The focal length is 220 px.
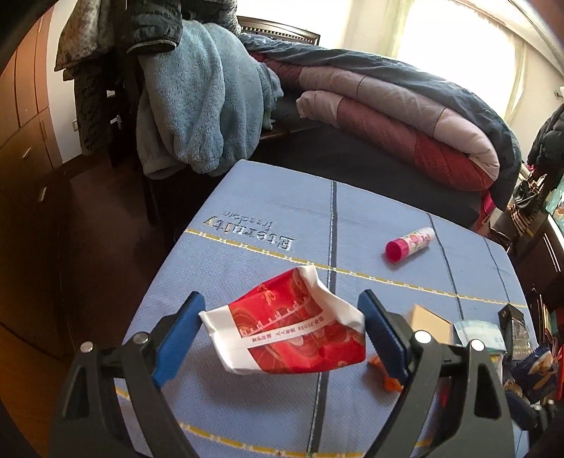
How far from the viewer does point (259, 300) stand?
10.6 cm

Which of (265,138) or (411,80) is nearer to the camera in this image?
(411,80)

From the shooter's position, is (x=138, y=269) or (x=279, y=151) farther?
(x=138, y=269)

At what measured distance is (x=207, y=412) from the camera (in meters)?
0.10

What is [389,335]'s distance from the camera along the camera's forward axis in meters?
0.07

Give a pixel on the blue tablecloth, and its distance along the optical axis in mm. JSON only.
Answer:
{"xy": [268, 218], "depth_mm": 226}

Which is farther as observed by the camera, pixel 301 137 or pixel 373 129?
pixel 301 137

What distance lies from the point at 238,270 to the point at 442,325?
0.19 meters

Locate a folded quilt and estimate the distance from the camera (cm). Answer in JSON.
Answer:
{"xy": [405, 116], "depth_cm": 38.0}

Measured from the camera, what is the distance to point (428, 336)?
0.06m

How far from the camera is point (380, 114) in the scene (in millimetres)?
423

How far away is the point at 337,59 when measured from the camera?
1.418 ft

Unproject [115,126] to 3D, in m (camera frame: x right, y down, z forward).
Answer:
(-0.694, -0.445, 0.612)

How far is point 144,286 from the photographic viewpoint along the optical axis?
684 millimetres

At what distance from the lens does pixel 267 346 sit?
0.311 feet

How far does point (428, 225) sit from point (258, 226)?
0.25 m

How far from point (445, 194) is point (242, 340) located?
50.3cm

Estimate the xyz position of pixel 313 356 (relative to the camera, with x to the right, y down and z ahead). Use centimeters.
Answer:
(1.5, 5.9, 9.2)

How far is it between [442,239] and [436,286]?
0.10 meters

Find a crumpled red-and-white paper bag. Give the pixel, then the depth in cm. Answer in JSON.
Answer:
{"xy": [286, 335], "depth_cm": 9.8}
